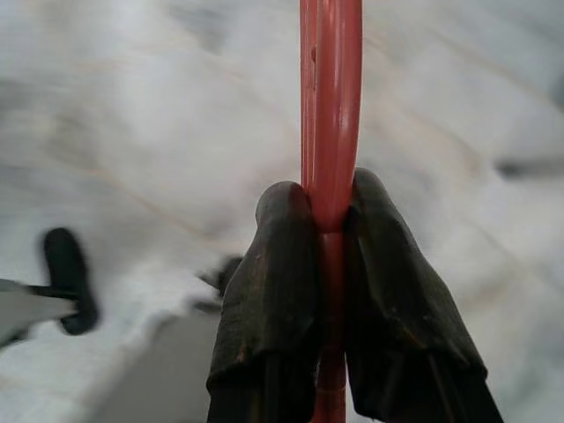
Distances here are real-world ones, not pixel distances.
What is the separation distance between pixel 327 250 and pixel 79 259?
649mm

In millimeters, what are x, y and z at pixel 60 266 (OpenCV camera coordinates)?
(-375, 101, 603)

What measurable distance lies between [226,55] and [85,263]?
42.7 centimetres

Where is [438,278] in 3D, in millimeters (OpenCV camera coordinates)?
(29, 13, 65)

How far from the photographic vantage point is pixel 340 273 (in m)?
0.074

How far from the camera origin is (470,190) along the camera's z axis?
2.136 feet

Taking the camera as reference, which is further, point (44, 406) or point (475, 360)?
point (44, 406)

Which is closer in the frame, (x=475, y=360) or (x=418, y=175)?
(x=475, y=360)

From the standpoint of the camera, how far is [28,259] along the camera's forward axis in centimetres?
61.0

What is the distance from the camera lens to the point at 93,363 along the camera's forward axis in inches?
24.49

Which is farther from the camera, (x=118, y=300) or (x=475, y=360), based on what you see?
(x=118, y=300)

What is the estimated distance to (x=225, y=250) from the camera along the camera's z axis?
0.616 meters

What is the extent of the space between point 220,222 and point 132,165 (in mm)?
176

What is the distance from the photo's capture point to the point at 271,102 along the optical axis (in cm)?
60.2

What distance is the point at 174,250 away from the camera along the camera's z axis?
2.015 ft

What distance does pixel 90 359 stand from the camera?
0.622 m

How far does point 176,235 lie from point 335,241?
0.572 meters
